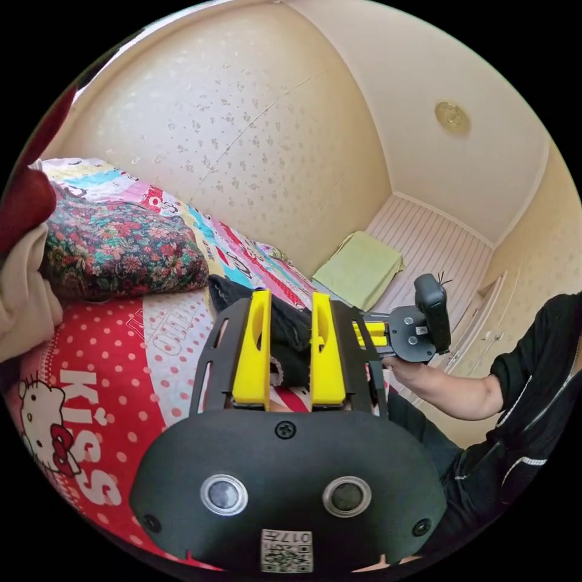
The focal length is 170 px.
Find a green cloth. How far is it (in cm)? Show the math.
Position in the image: (359, 269)
Edges: (336, 249), (386, 290)
Apparent size = √((386 − 336)² + (290 − 249)²) = 65 px
Real size ≈ 109.4 cm
Depth = focal length × real size / apparent size = 170 × 109.4 / 65 = 286.1 cm
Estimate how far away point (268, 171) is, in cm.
151.2
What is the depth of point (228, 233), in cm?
145.9
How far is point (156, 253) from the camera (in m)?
0.247
